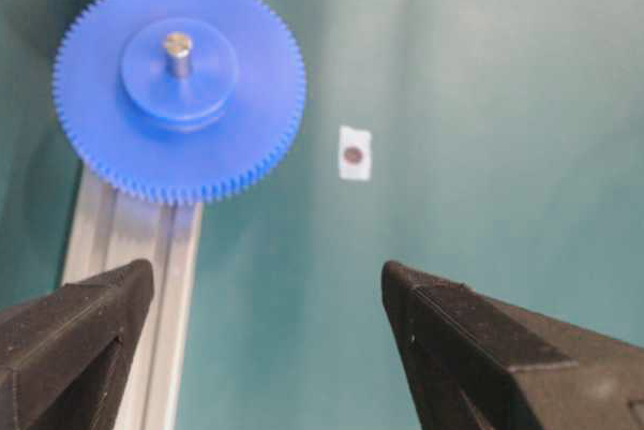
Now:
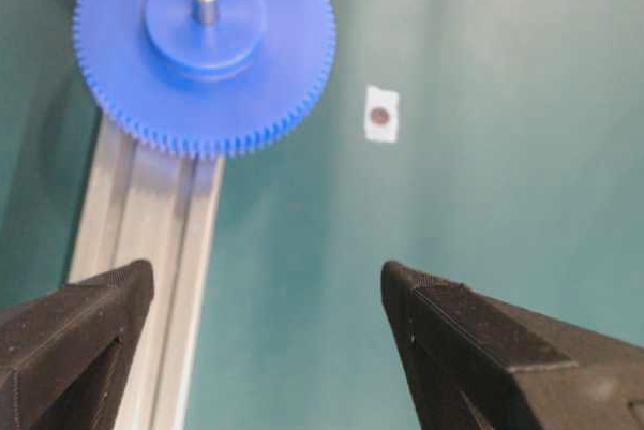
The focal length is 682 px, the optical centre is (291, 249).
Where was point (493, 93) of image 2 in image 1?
[461, 129]
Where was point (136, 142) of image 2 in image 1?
[116, 191]
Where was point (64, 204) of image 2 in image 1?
[49, 253]
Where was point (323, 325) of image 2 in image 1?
[304, 361]
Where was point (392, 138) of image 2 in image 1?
[366, 175]
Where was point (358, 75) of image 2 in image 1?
[330, 118]
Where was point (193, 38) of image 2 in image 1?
[168, 90]
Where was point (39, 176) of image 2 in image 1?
[23, 227]
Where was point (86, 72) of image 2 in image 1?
[66, 126]
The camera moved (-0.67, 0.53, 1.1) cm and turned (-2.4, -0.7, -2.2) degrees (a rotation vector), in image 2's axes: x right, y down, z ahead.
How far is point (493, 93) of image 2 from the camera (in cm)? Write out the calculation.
Same point in image 1: (461, 129)
Lens distortion: small
With the camera's turn undone = (461, 129) rotated by (2.4, 0.7, 2.2) degrees = (476, 106)
Shift in x = 476 - 493 = -17 px
Pixels from centre = 476 - 291 = 185 px
Depth = (focal length * move right - pixels from centre * move ahead) / shift = (682 * (-0.67) - 185 * 1.1) / (-17) = (-456.94 - 203.5) / (-17) = -660.44 / (-17) = 38.8 cm
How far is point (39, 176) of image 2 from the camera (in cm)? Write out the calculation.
Same point in image 1: (23, 227)
Lens distortion: small
With the camera's turn undone = (23, 227) rotated by (2.4, 0.7, 2.2) degrees = (33, 188)
Shift in y = 188 - 176 = 12 px
Pixels from centre = 188 - 249 = -61 px
Depth = (focal length * move down - pixels from centre * move ahead) / shift = (682 * 0.53 - (-61) * 1.1) / 12 = (361.46 - (-67.1)) / 12 = 428.56 / 12 = 35.7 cm
